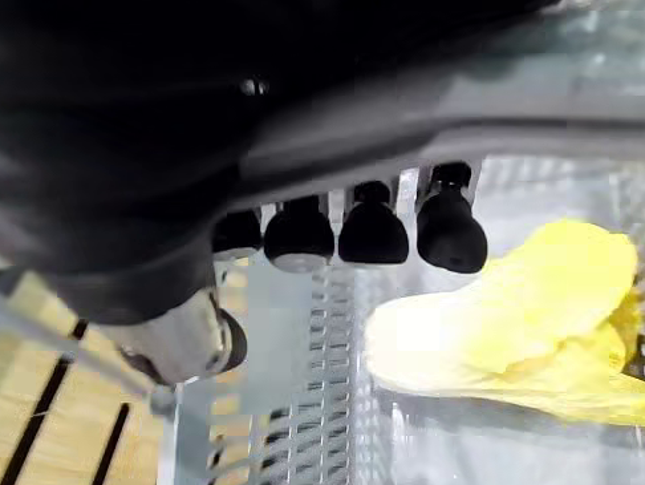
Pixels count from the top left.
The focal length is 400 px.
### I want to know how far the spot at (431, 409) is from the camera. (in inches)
12.7in.

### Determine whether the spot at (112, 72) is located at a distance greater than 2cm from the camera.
Yes.

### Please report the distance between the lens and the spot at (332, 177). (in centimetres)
7.2cm.

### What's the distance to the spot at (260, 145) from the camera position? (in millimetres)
66mm.

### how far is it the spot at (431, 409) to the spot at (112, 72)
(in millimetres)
337mm.

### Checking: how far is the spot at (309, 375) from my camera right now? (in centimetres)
29.9cm.

